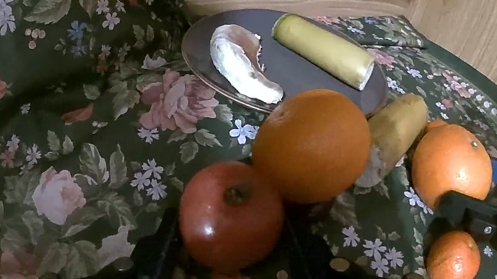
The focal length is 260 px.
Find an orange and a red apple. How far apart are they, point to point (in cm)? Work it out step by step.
Orange: pixel (311, 146), depth ≈ 10.8 cm
Red apple: pixel (230, 208), depth ≈ 9.6 cm
Gap in the image plane ≈ 4.1 cm
Depth gap = 10.8 - 9.6 = 1.2 cm
Total distance = sqrt(gap in the image plane^2 + depth gap^2) = sqrt(4.1^2 + 1.2^2) = 4.3 cm
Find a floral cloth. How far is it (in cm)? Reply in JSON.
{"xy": [50, 111], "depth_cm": 16.1}
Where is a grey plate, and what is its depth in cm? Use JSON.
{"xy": [295, 73], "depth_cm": 22.5}
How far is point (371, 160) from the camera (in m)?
0.143
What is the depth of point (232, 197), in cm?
9.9
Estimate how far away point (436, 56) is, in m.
0.343
